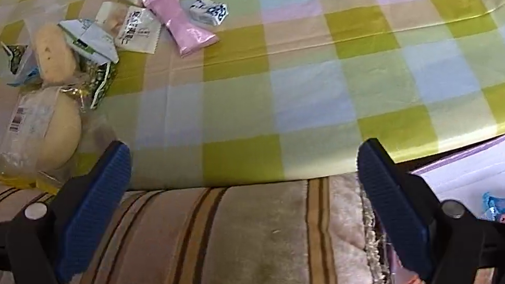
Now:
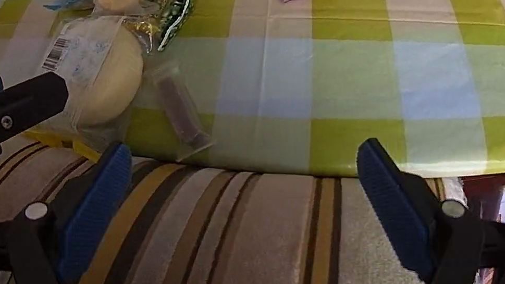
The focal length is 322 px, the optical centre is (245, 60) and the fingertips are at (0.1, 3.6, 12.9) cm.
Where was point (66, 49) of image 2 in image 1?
[24, 114]
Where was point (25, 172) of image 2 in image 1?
[3, 205]
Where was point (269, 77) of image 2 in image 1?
[171, 117]
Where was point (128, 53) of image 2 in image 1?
[68, 113]
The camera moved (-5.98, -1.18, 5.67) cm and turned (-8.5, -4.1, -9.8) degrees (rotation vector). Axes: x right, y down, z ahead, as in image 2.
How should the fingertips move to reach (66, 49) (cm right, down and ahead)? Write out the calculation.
Match in image 1: (24, 114)
Lens distortion: too large to triangulate
Estimated depth ≈ 18.0 cm
Right of the camera ≈ -11.2 cm
Down from the camera ≈ -0.7 cm
Offset = (right, down, depth) − fingertips = (-11.2, -0.7, 18.0) − (0.1, 3.6, 12.9) = (-11.3, -4.3, 5.1) cm
Between the fingers? no
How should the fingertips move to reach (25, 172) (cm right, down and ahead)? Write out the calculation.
Match in image 1: (3, 205)
Lens distortion: too large to triangulate
Estimated depth ≈ 14.5 cm
Right of the camera ≈ -12.6 cm
Down from the camera ≈ 6.4 cm
Offset = (right, down, depth) − fingertips = (-12.6, 6.4, 14.5) − (0.1, 3.6, 12.9) = (-12.7, 2.8, 1.6) cm
Between the fingers? no
